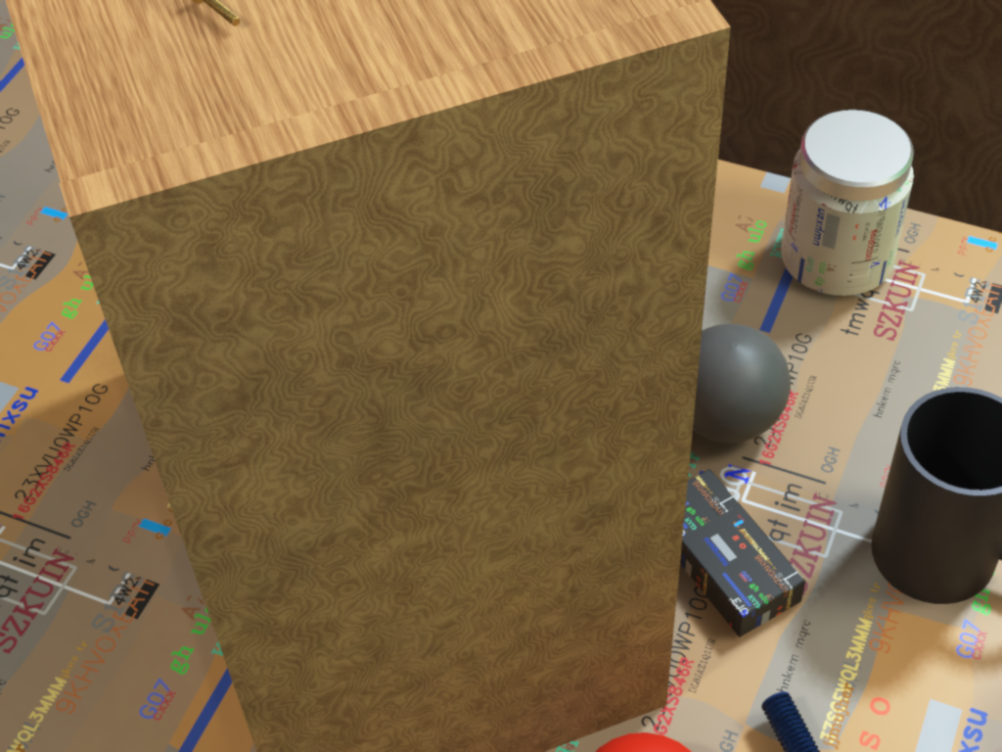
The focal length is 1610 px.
Q: How far into the scene is the ball seen at 739,384, counting from the camera? No need to be exact.
A: 866 mm
Q: For this image, is the camera closer to the box seen at 734,558 or not, when compared with the spot at 500,294?
A: No
Q: Is the distance from the camera to the spot at 811,214 smaller than the distance from the camera to the spot at 731,77?
A: Yes
Q: Estimate the distance that separates the spot at 731,480 and the box seen at 734,558. No need to be exact.
A: 69 mm
Q: Distance of the jar seen at 847,203 from the lens? No need to be exact.
A: 918 mm
